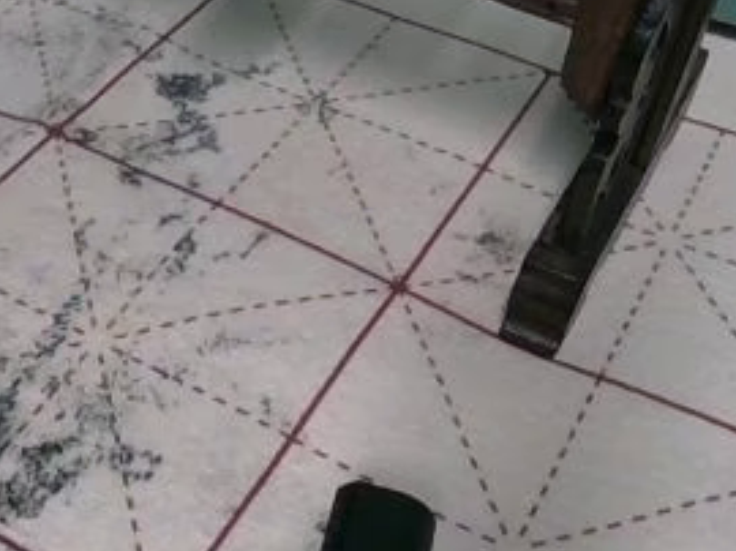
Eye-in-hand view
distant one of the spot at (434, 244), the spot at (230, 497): spot at (434, 244)
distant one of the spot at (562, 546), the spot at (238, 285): spot at (238, 285)
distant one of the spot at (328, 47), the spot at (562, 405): spot at (328, 47)
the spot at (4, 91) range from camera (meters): 0.29
